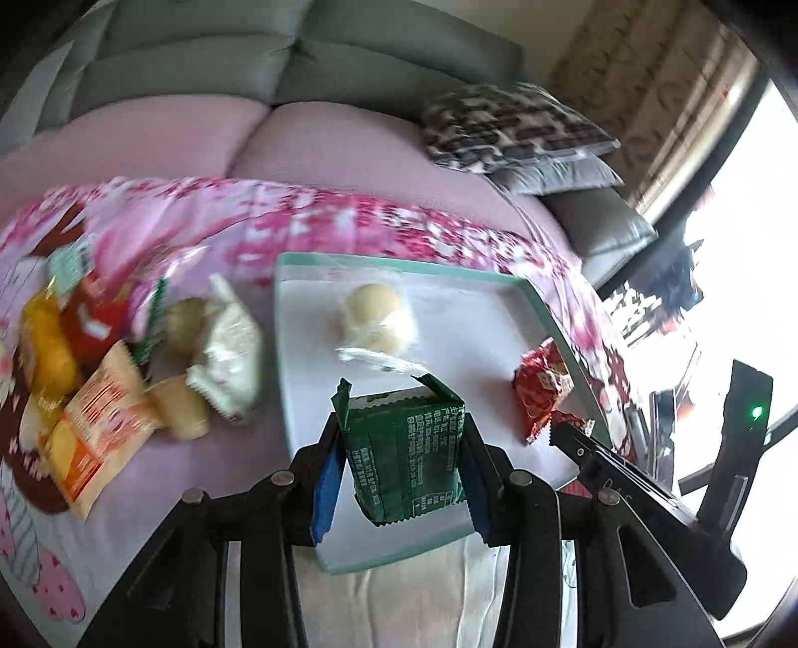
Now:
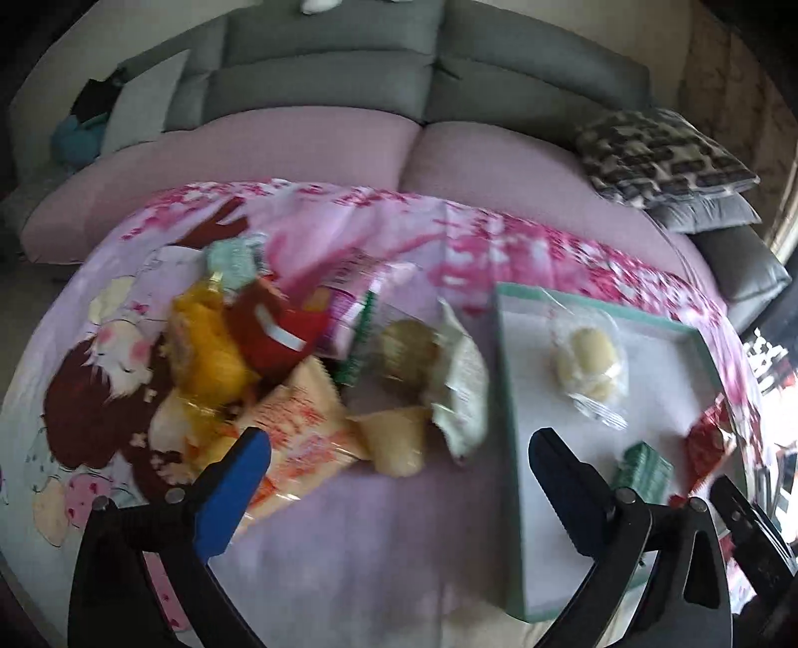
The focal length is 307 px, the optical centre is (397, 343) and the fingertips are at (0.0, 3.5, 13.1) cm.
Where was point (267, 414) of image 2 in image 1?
[86, 397]
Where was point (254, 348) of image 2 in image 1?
[77, 343]
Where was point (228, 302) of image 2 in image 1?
[62, 305]
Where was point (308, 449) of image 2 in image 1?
[116, 423]
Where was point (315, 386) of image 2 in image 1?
[120, 367]
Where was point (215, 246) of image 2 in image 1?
[55, 254]
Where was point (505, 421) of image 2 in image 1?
[277, 378]
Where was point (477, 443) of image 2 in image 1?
[250, 401]
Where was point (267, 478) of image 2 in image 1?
[91, 453]
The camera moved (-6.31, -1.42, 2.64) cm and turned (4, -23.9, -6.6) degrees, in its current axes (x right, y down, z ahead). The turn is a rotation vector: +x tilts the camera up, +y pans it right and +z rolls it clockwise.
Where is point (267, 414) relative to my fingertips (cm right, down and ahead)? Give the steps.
Match in image 1: (86, 397)
Lens distortion: too large to triangulate
Estimated depth ≈ 14.6 cm
Right of the camera ≈ -6.8 cm
Down from the camera ≈ 3.7 cm
From the fingertips = (right, down, depth) - fingertips = (-6.8, 3.7, 14.6) - (0.0, 3.5, 13.1) = (-6.8, 0.2, 1.5) cm
Between the fingers? no
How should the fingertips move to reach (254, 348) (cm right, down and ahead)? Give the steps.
Match in image 1: (77, 343)
Lens distortion: too large to triangulate
Estimated depth ≈ 17.4 cm
Right of the camera ≈ -8.8 cm
Down from the camera ≈ 0.3 cm
From the fingertips = (right, down, depth) - fingertips = (-8.8, 0.3, 17.4) - (0.0, 3.5, 13.1) = (-8.8, -3.2, 4.3) cm
Between the fingers? no
